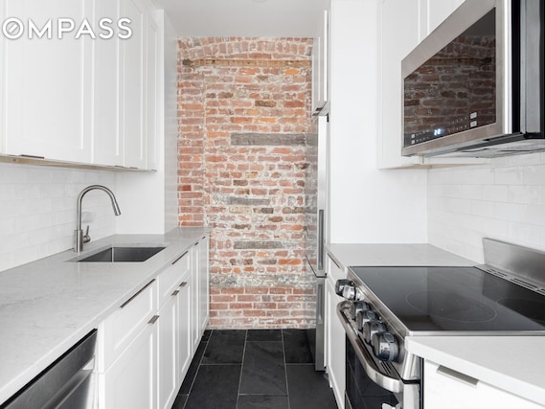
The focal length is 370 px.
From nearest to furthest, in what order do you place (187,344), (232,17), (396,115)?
(396,115)
(187,344)
(232,17)

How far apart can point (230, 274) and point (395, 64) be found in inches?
88.3

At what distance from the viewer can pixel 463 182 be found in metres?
2.07

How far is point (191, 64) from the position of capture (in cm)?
338

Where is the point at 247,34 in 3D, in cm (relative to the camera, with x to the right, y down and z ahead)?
(-22, -152, 332)

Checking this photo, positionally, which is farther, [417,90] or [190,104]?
[190,104]

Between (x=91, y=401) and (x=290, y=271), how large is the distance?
2383 mm

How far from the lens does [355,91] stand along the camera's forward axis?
2403 millimetres

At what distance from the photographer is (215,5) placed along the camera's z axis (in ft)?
9.15

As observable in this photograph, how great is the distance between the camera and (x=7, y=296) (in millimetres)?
1287

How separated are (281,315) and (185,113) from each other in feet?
6.77

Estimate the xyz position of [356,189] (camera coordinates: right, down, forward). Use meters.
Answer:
(0.55, -0.10, 2.43)

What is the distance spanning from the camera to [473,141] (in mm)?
1200

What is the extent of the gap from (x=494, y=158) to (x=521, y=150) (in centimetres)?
36

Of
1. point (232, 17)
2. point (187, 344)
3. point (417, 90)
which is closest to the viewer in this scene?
point (417, 90)

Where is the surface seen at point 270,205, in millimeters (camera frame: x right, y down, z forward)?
(-18, 9, 3426)

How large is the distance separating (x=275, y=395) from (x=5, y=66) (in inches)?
87.3

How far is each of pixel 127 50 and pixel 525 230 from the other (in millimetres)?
2338

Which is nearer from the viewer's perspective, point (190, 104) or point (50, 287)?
point (50, 287)

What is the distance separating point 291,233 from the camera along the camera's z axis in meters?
3.44

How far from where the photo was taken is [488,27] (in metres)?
1.12

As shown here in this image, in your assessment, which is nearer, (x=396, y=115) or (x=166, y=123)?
(x=396, y=115)

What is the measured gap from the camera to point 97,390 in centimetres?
120
